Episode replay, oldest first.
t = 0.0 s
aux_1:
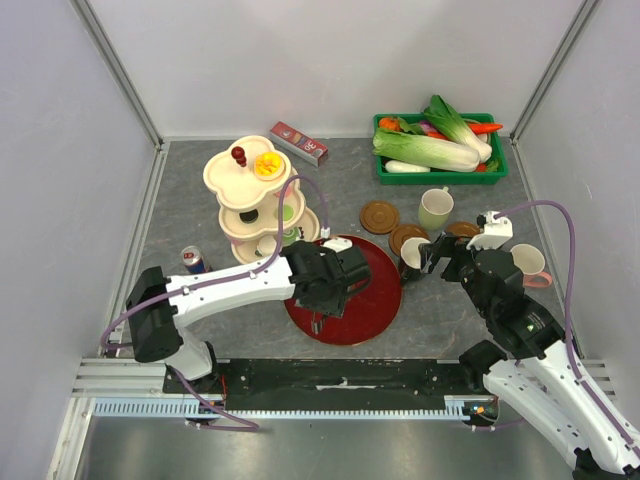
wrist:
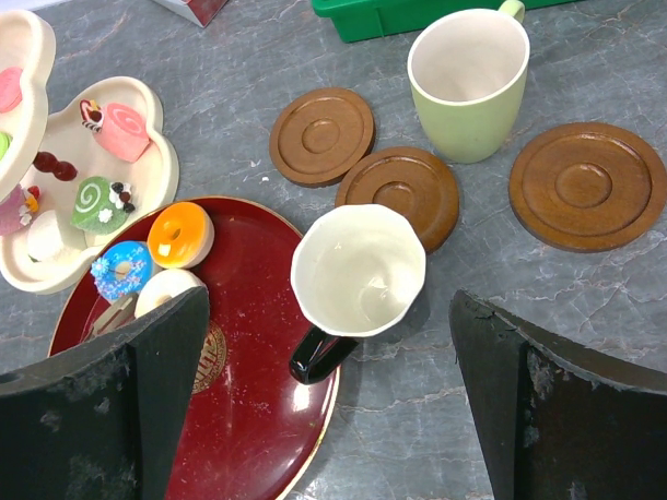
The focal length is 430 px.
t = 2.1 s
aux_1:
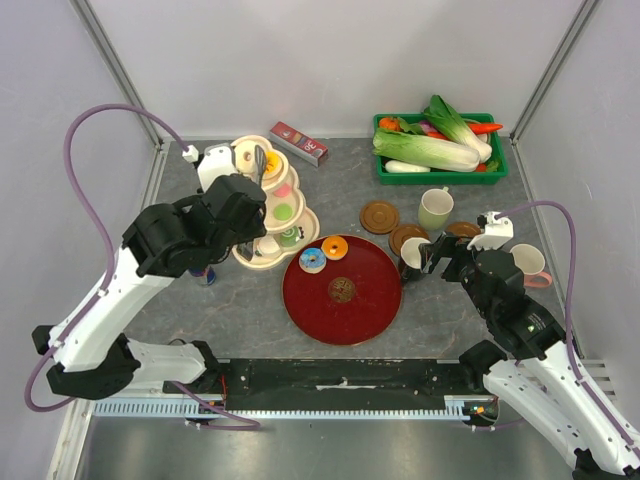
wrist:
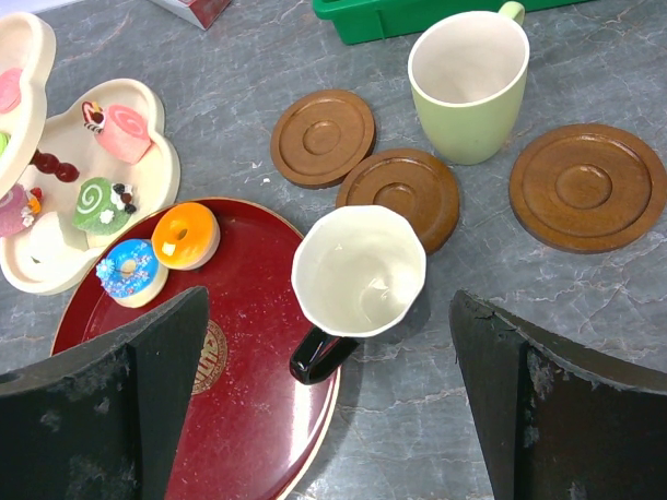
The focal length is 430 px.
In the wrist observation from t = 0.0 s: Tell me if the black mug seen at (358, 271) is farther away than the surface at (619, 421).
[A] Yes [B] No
A
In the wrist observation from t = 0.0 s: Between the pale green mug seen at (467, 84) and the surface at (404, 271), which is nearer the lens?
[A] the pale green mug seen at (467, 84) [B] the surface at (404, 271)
B
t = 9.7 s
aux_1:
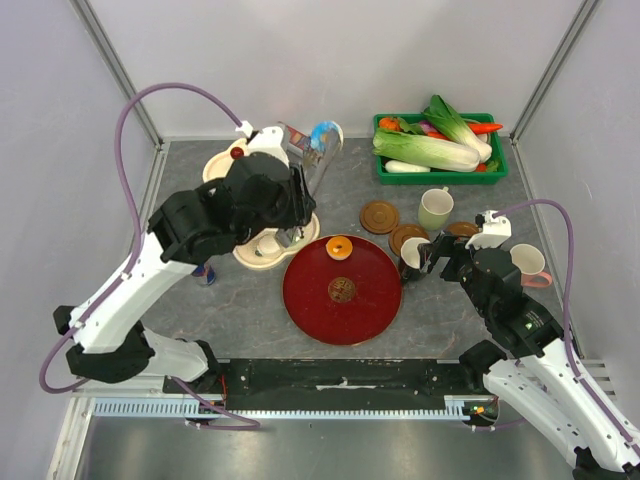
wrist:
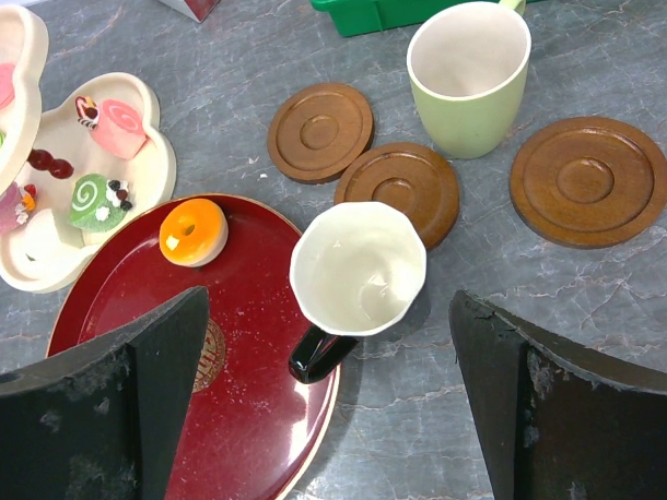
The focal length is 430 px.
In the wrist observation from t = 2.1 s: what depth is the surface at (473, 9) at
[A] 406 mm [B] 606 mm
A
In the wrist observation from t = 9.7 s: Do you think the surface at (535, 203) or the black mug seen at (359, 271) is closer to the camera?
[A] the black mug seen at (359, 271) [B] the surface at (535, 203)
A
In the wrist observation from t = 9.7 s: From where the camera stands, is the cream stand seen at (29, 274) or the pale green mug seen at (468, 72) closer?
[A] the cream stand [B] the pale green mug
B
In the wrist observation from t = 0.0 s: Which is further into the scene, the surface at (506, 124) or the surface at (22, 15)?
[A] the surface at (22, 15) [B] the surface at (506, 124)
A
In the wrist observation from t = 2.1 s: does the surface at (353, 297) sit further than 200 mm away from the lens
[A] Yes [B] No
A
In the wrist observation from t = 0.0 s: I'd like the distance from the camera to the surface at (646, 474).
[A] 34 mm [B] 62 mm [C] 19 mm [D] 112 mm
B
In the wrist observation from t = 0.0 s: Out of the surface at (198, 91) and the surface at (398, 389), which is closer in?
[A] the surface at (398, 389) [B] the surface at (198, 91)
A
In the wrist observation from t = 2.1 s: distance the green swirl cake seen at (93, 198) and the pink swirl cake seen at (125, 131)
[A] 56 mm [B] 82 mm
B
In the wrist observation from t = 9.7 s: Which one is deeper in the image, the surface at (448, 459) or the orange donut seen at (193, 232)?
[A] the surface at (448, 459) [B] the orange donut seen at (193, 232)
B
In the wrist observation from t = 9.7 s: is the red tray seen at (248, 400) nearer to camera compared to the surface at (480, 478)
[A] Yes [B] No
B
